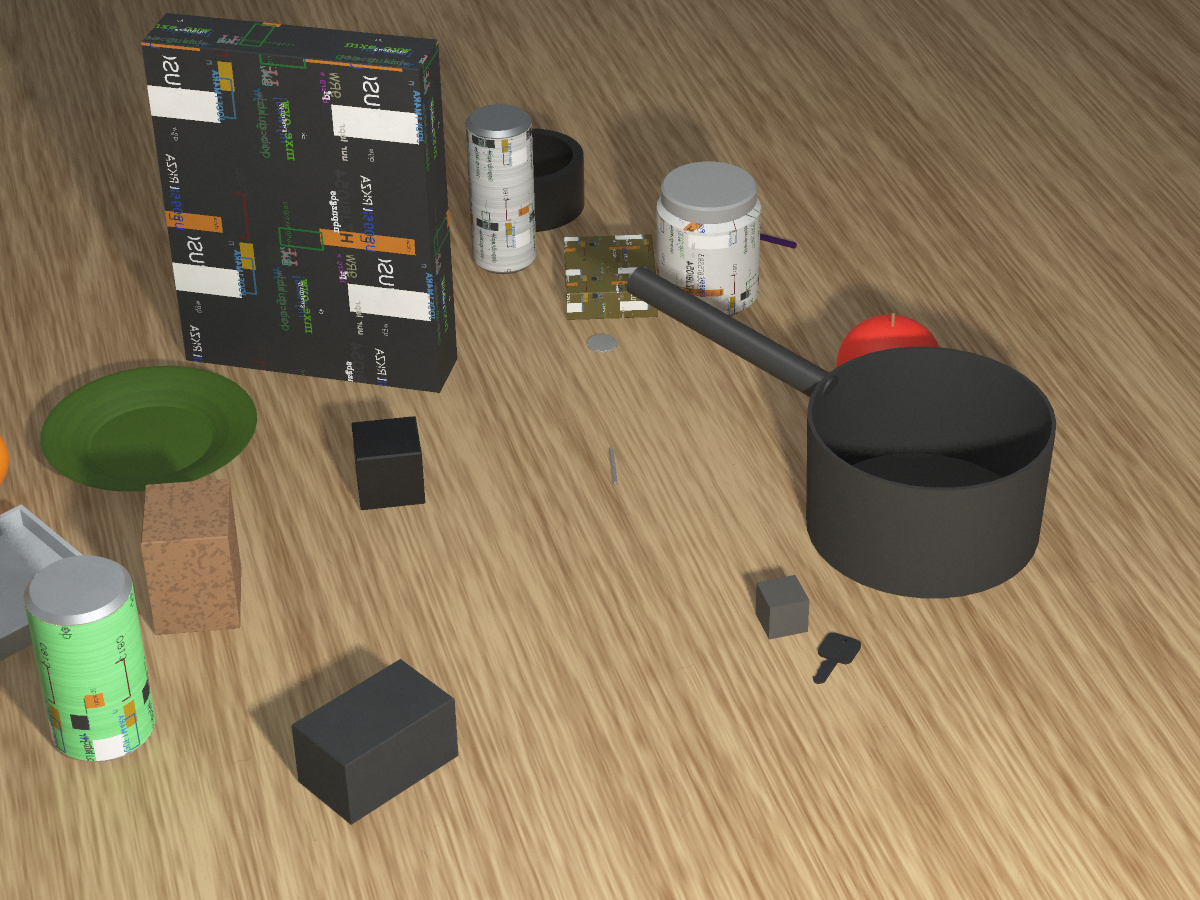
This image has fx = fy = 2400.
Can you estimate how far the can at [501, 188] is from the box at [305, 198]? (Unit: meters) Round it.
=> roughly 0.2 metres
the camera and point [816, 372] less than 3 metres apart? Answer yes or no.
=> yes
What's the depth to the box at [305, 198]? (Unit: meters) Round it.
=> roughly 1.8 metres
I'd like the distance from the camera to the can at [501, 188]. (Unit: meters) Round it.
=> roughly 1.9 metres
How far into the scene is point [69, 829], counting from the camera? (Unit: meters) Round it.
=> roughly 1.5 metres
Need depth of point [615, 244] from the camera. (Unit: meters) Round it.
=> roughly 2.0 metres
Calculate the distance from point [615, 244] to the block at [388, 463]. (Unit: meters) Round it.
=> roughly 0.4 metres
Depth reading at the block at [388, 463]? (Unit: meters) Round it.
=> roughly 1.7 metres
